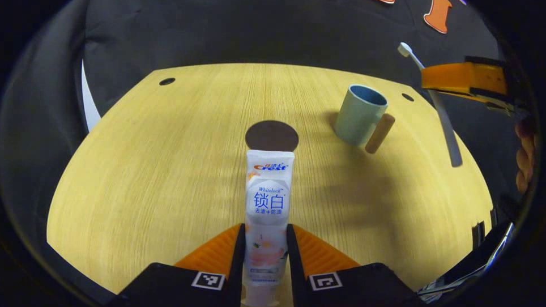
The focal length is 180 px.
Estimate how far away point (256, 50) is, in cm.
53.3
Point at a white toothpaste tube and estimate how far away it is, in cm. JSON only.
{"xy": [268, 163], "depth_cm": 13.7}
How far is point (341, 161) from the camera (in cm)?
29.7
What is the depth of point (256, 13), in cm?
40.8
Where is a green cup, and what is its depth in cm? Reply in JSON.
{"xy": [363, 107], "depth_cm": 25.9}
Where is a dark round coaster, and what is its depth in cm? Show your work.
Position in the image: (270, 136)
Edge pixels: (245, 135), (298, 135)
Apparent size = 298 - 245 = 53 px
True size ~ 9.9 cm
Distance from the camera = focal length * true size / apparent size = 180 * 9.9 / 53 = 33.6 cm
